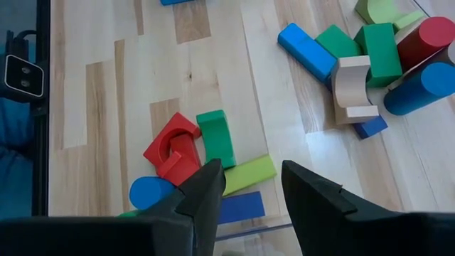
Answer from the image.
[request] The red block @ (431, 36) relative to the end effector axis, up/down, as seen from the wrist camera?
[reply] up by 6.2cm
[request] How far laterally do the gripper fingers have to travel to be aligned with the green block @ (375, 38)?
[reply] right by 13.9cm
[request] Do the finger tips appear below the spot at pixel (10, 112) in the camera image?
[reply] yes
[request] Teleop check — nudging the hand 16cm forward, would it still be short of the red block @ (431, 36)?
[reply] no
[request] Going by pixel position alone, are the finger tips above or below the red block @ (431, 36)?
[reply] below
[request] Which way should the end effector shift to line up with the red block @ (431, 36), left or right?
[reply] right
